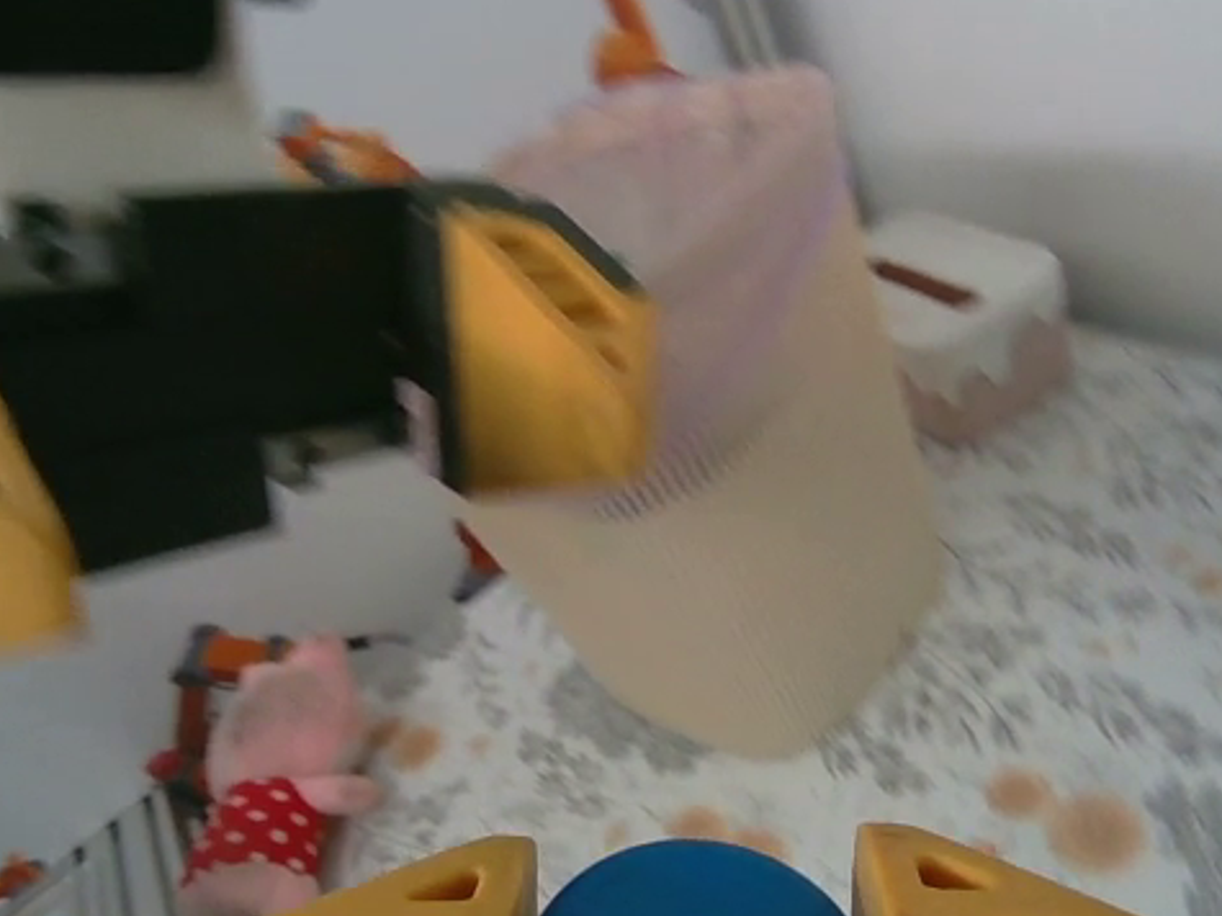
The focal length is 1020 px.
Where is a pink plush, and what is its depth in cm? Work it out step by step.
Pixel: (289, 737)
Endpoints: (208, 776), (369, 808)
Apparent span = √((369 - 208)² + (808 - 776)²) = 164 px
Actual span ≈ 10.9 cm
Depth = focal length · actual span / apparent span = 1020 · 10.9 / 164 = 67.8 cm
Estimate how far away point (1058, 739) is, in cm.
51.0
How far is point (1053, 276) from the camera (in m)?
0.672
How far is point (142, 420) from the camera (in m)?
0.188
